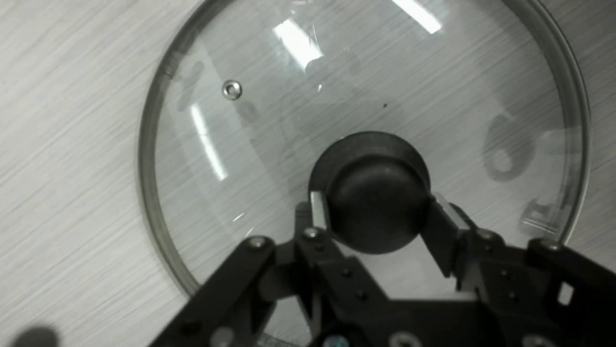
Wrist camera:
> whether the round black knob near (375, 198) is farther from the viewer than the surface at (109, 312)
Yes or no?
no
